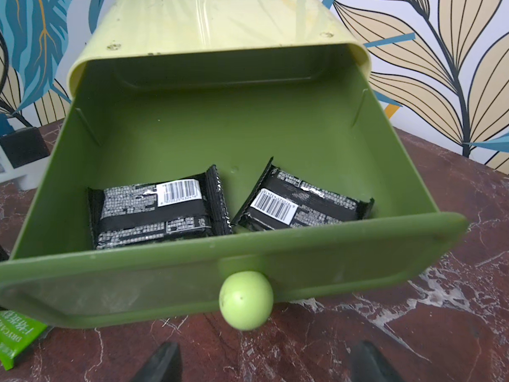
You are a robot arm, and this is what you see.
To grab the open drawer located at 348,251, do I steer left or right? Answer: right
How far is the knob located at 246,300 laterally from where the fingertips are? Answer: left: 0.008 m
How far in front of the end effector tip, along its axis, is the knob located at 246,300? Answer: 0.022 m
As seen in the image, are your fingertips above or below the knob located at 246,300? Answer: below
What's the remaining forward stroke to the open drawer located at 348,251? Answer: 0.034 m
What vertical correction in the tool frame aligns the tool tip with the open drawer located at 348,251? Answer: up: 0.015 m
